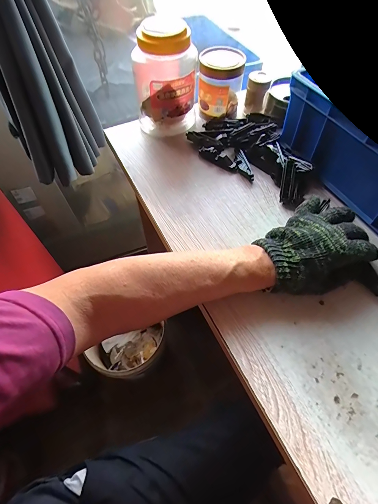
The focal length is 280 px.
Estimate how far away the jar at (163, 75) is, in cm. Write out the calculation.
Endpoints: (162, 14), (162, 137)
True span: about 23.2 cm
Span in the image = 137 - 14 = 123 px
Distance from the camera = focal length * true span / span in the image = 280 * 23.2 / 123 = 52.8 cm
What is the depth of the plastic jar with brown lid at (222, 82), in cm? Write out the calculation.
Endpoints: (221, 46), (220, 117)
True span: about 14.0 cm
Span in the image = sqrt((221 - 220)^2 + (117 - 46)^2) = 71 px
Distance from the camera = focal length * true span / span in the image = 280 * 14.0 / 71 = 55.2 cm
